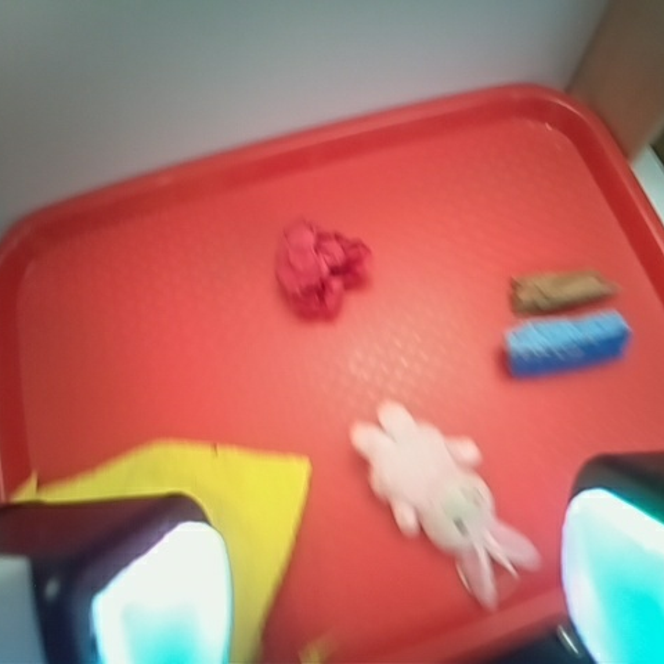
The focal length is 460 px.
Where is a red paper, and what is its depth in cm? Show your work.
Pixel: (321, 266)
Edge pixels: (302, 317), (334, 231)
Span in the image = sqrt((334 - 302)**2 + (317 - 231)**2) = 92 px
Physical span ~ 5.7 cm
Distance from the camera = focal length * physical span / span in the image = 460 * 5.7 / 92 = 28.5 cm
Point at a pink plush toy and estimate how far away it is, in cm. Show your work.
Pixel: (439, 491)
Edge pixels: (381, 404), (493, 567)
Span in the image = sqrt((493 - 381)**2 + (567 - 404)**2) = 198 px
Physical span ~ 10.6 cm
Distance from the camera = focal length * physical span / span in the image = 460 * 10.6 / 198 = 24.6 cm
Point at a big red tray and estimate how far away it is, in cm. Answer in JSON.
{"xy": [145, 334], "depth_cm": 27.7}
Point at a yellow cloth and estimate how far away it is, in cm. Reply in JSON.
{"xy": [252, 506], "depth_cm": 24.8}
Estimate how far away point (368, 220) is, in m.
0.304
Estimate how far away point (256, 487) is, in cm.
25.2
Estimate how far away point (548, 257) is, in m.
0.303
